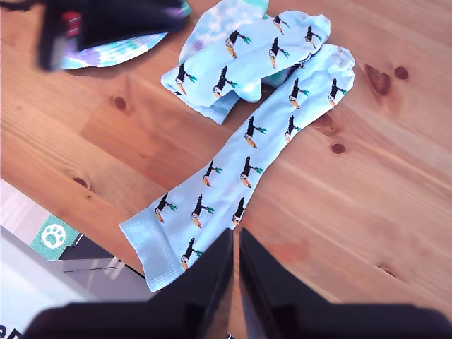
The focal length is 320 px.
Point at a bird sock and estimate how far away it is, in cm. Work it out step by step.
Pixel: (170, 233)
Edges: (140, 259), (352, 70)
Span in the image = sqrt((352 - 140)^2 + (259 - 70)^2) = 284 px
Actual span: about 29.2 cm
Distance = focal length * actual span / span in the image = 320 * 29.2 / 284 = 32.9 cm
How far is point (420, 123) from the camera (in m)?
0.338
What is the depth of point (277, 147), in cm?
32.5
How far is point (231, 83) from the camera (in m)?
0.307
